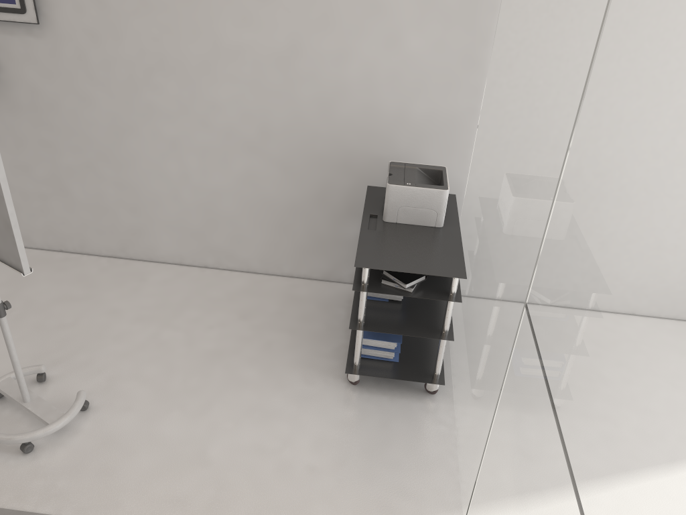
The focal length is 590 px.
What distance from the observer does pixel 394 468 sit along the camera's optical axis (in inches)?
118

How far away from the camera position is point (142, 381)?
3.41 metres

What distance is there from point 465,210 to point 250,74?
5.22 feet

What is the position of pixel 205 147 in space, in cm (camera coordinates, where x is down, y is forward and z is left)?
(-73, 394, 91)

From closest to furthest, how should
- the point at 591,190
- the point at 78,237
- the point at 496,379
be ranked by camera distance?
the point at 591,190 → the point at 496,379 → the point at 78,237

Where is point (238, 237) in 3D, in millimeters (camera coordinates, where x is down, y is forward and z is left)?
(-147, 4276, 750)

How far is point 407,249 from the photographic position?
318 centimetres

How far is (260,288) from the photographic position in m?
4.27

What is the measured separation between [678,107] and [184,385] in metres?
2.93

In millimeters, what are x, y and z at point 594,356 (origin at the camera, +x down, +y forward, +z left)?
(232, 1396, -591)

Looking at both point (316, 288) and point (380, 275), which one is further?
point (316, 288)

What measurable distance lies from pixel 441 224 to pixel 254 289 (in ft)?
4.99

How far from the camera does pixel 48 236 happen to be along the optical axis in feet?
14.6

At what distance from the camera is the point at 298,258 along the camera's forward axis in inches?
170

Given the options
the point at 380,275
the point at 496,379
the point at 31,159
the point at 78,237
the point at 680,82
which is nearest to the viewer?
the point at 680,82

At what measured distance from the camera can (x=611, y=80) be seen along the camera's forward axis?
1.48 meters

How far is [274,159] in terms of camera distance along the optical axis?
3933mm

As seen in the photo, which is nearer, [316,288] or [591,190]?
[591,190]

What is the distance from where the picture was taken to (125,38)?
3.62 m

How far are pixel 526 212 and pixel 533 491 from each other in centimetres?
97

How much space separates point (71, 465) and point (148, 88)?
2261 millimetres

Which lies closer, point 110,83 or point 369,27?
point 369,27

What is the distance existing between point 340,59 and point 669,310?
9.38 ft
